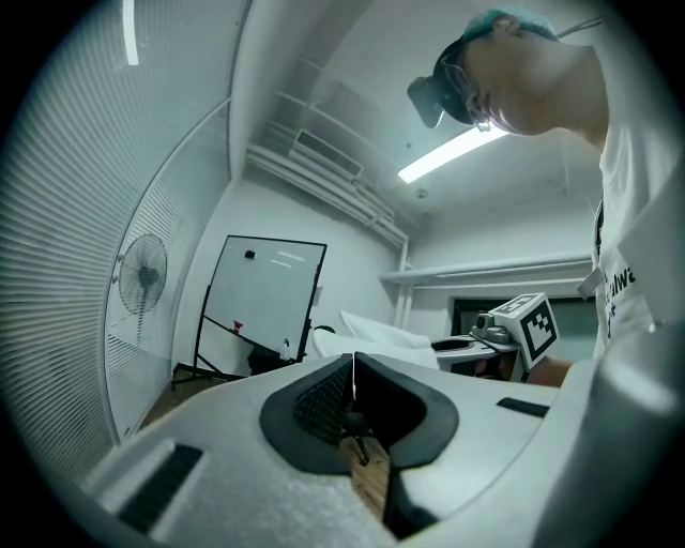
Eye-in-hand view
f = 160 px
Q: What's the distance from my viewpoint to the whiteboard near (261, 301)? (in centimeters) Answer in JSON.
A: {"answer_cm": 119.6}
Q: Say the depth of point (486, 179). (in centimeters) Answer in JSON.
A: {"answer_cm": 166.8}
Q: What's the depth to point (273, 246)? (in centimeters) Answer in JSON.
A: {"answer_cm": 131.2}
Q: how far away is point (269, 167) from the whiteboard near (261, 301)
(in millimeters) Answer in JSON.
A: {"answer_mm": 1634}
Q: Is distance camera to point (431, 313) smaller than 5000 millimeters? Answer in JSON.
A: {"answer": true}
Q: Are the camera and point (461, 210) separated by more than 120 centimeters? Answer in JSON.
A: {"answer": true}
